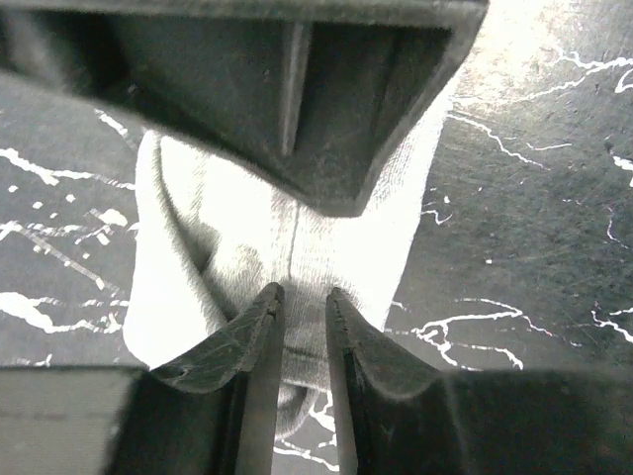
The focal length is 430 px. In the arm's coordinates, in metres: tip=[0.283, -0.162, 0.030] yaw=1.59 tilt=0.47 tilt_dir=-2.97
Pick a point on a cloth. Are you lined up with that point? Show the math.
Cloth: pixel (231, 237)
Going straight down, the gripper lands at: (304, 284)
Offset right in the picture ≈ -0.027 m
Offset up in the picture ≈ 0.016 m
Picture right, in the arm's axes = (cos(yaw), sin(yaw)) = (cos(1.59), sin(1.59)) = (-0.019, 1.000)
Picture up, in the arm's axes = (-sin(yaw), cos(yaw)) = (-1.000, -0.019)
Move = offset right × picture right + offset up × picture up = -0.027 × (-0.019, 1.000) + 0.016 × (-1.000, -0.019) = (-0.015, -0.027) m
Goal = tip + move = (0.283, -0.162) + (-0.015, -0.027) = (0.268, -0.189) m
Distance to move = √((-0.015)² + (-0.027)²) = 0.031 m
Lined up (within 0.02 m)? 0.031 ≥ 0.02, so no
